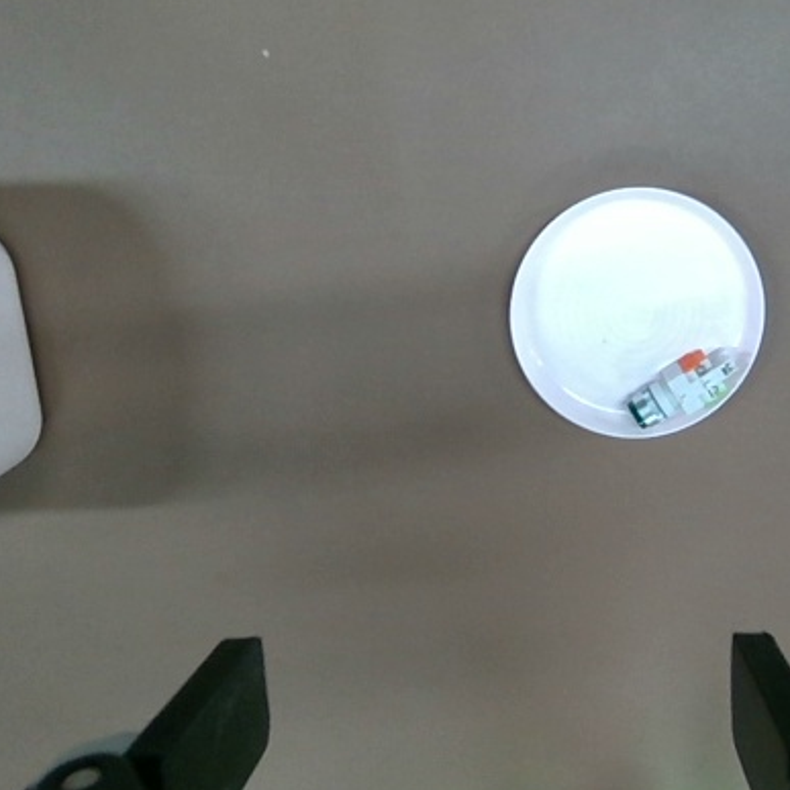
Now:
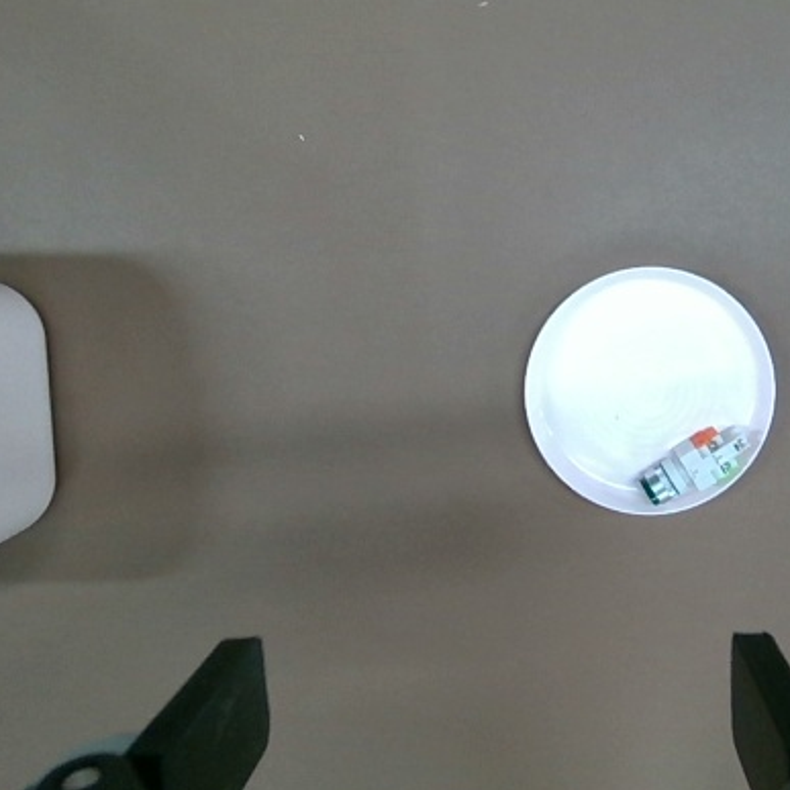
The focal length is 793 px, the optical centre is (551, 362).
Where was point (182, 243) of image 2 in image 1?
[148, 170]
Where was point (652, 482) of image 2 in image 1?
[639, 406]
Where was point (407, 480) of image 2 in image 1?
[395, 407]
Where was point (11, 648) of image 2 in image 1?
[17, 574]
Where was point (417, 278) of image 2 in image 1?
[395, 202]
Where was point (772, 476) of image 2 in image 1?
[760, 397]
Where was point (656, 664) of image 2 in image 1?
[644, 577]
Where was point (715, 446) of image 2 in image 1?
[703, 370]
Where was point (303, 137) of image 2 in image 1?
[266, 52]
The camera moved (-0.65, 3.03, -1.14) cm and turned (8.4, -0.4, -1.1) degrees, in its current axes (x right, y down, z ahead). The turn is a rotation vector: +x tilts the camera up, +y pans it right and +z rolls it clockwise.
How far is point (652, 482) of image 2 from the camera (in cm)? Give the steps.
In image 1: (639, 406)
Lens distortion: small
Without the rotation = (639, 406) rotated by (-8.4, 0.4, 1.1) degrees = (644, 526)
Shift in y = 526 - 482 = 44 px
Pixels from centre = 526 - 362 = 164 px
Depth = (focal length * move down - pixels from centre * move ahead) / shift = (793 * 3.03 - 164 * (-1.14)) / 44 = (2402.79 - (-186.96)) / 44 = 2589.75 / 44 = 58.9 cm
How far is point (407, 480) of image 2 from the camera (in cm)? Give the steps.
In image 1: (395, 407)
Lens distortion: small
Without the rotation = (395, 407) rotated by (-8.4, 0.4, 1.1) degrees = (396, 522)
Shift in y = 522 - 480 = 42 px
Pixels from centre = 522 - 362 = 160 px
Depth = (focal length * move down - pixels from centre * move ahead) / shift = (793 * 3.03 - 160 * (-1.14)) / 42 = (2402.79 - (-182.4)) / 42 = 2585.19 / 42 = 61.6 cm
